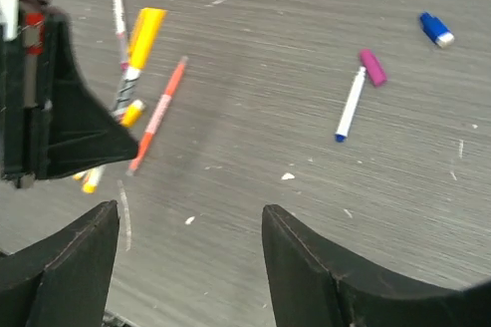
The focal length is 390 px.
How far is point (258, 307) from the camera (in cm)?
35.1
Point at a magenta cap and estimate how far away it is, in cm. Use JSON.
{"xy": [369, 60], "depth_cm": 38.8}
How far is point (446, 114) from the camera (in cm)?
35.8
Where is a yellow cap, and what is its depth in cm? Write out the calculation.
Location: (150, 18)
Edge pixels: (131, 65), (154, 8)
Size in pixels = √((154 - 131)² + (65 - 8)²) = 61 px
Real size ≈ 4.0 cm
Distance from the camera = focal length × real size / size in pixels = 390 × 4.0 / 61 = 25.6 cm
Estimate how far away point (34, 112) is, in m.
0.211
